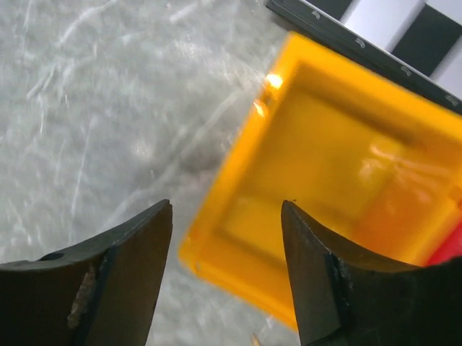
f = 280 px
Q1. Which direction and how far sideways to align the fingertips with the yellow bin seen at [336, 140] in cm? A rough figure will do.
A1. right: 8

Q2. How far should the end effector advance along its axis to be level with the chessboard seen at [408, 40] in cm? A rough figure will do. Number only.
A2. 10

Q3. What's the left-right separation from the fingertips to the chessboard in cm? A rough figure will do.
A3. right: 12

Q4. How far must you still advance to be level with the yellow bin in cm? A rough figure will do. Number only.
A4. 8

